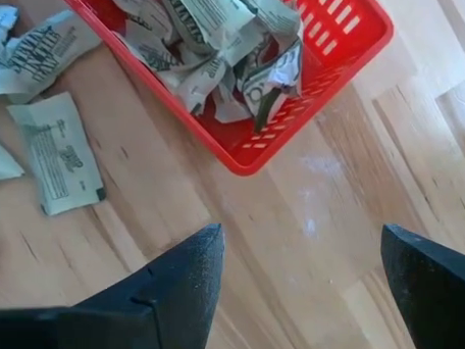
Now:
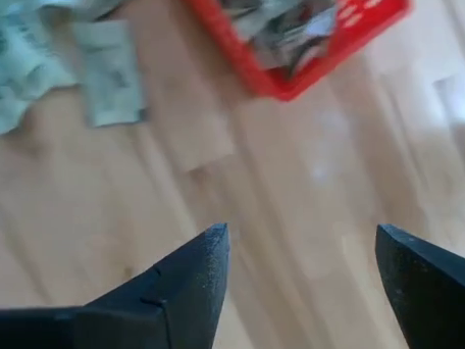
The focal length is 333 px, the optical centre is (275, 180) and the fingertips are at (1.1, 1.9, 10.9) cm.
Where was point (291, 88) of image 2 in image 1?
[253, 159]
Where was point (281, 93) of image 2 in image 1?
[243, 167]
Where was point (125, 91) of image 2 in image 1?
[78, 171]
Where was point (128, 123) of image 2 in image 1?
[88, 206]
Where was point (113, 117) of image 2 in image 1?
[70, 202]
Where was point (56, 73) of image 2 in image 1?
out of view
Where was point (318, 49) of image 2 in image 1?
[287, 97]
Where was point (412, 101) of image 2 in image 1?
[412, 123]
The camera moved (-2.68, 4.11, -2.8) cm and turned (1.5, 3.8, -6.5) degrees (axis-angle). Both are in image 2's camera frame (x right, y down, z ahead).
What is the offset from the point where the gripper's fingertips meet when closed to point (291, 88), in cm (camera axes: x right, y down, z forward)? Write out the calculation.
In image 1: (253, 159)
Lens distortion: small
Corrected for the turn = (253, 159) rotated by (-1.5, -3.8, 6.5) degrees = (233, 164)
Parallax in y = 164 - 88 = 76 px
Pixels from centre = 164 - 180 = -16 px
Depth = (focal length * move down - pixels from centre * move ahead) / parallax = (333 * 4.11 - (-16) * (-2.8)) / 76 = (1368.63 - 44.8) / 76 = 1323.83 / 76 = 17.4 cm
Right of the camera = (x - centre x) * depth / focal length = (291 - 275) * 17.4 / 333 = 0.8 cm
Down from the camera = (y - centre y) * depth / focal length = (88 - 180) * 17.4 / 333 = -4.8 cm
Offset = (right, down, depth) - fingertips = (0.8, -4.8, 17.4) - (1.1, 1.9, 10.9) = (-0.3, -6.7, 6.5) cm
Between the fingers? no
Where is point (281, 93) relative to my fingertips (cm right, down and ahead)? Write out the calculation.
In image 1: (243, 167)
Lens distortion: small
Corrected for the turn = (243, 167) rotated by (-1.5, -3.8, 6.5) degrees = (222, 171)
Parallax in y = 171 - 93 = 78 px
Pixels from centre = 171 - 180 = -9 px
Depth = (focal length * move down - pixels from centre * move ahead) / parallax = (333 * 4.11 - (-9) * (-2.8)) / 78 = (1368.63 - 25.2) / 78 = 1343.43 / 78 = 17.2 cm
Right of the camera = (x - centre x) * depth / focal length = (281 - 275) * 17.2 / 333 = 0.3 cm
Down from the camera = (y - centre y) * depth / focal length = (93 - 180) * 17.2 / 333 = -4.5 cm
Offset = (right, down, depth) - fingertips = (0.3, -4.5, 17.2) - (1.1, 1.9, 10.9) = (-0.8, -6.4, 6.3) cm
Between the fingers? no
